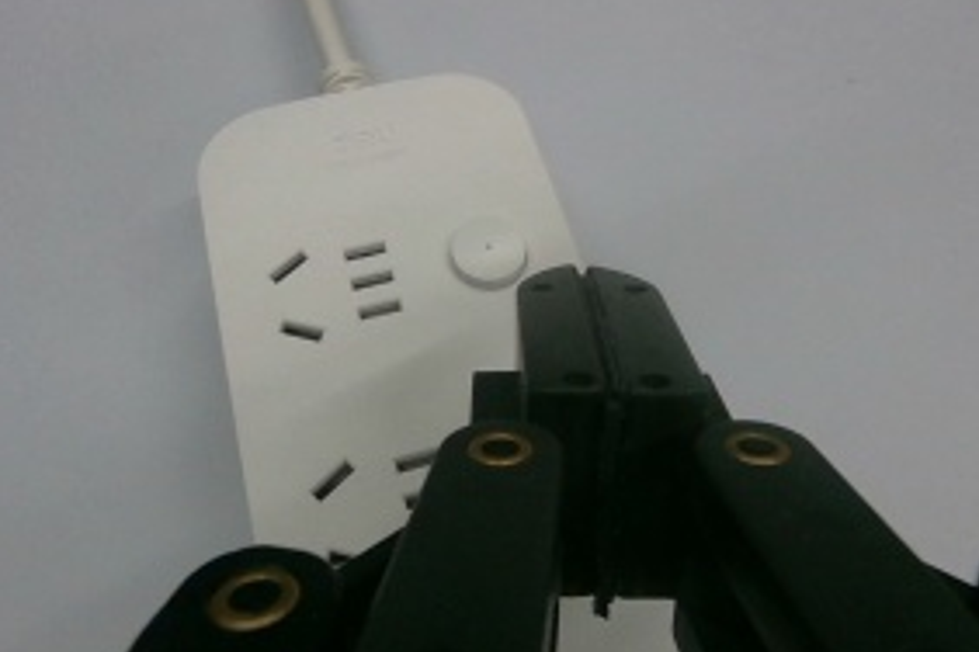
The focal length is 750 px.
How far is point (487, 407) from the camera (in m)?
0.091
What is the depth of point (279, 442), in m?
0.125
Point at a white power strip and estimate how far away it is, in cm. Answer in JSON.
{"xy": [348, 317], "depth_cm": 13.5}
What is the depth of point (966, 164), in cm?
20.1
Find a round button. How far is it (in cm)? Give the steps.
Position in the image: (487, 251)
Edges: (449, 253), (525, 253)
Apparent size = 525 - 449 = 76 px
Actual size ~ 1.4 cm
Distance = focal length * actual size / apparent size = 750 * 1.4 / 76 = 13.8 cm
